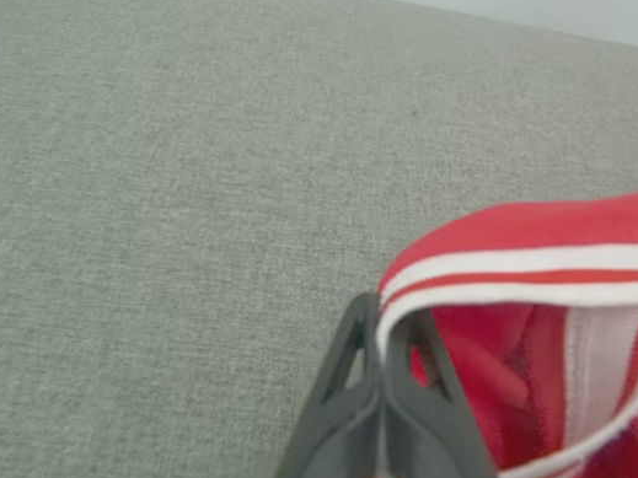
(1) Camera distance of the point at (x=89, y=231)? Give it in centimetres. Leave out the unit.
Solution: 18.3
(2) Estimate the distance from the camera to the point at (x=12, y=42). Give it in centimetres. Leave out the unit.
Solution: 26.4
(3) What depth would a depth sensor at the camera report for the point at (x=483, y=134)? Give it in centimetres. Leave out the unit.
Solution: 24.1
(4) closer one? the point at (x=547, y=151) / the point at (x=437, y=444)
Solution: point at (x=437, y=444)
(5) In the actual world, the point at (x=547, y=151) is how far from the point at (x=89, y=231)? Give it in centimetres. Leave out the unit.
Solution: 17.1
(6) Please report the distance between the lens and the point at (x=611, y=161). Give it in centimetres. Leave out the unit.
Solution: 23.8
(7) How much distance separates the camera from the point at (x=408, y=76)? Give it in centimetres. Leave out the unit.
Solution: 27.2
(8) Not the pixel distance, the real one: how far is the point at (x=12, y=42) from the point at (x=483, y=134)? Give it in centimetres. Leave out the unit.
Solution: 19.8
